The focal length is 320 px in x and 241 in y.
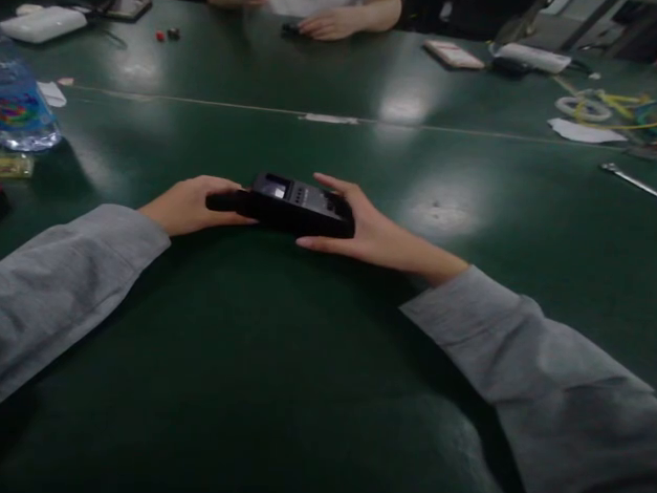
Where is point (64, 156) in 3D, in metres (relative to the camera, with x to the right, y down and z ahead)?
(-0.338, -0.155, 0.358)

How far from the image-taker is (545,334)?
255 millimetres

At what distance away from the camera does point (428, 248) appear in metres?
0.30

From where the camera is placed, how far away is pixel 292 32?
75.3 cm

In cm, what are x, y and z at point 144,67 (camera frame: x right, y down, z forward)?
(-41.7, -54.3, 67.2)

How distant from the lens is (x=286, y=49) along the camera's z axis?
877mm

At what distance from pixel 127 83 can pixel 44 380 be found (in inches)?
31.96

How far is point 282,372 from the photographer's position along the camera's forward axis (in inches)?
9.84

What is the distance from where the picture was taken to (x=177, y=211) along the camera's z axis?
0.27m

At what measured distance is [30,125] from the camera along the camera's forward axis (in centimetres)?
29.9

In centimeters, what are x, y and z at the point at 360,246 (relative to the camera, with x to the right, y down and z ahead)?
(2.6, 0.0, 29.8)

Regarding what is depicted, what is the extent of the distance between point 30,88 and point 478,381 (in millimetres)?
541

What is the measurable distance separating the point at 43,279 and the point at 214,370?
0.503 ft

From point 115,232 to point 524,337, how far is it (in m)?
0.31

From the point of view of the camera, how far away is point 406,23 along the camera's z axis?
7.068 feet

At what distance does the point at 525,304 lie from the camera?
0.899 ft

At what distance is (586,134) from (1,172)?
3.014 ft
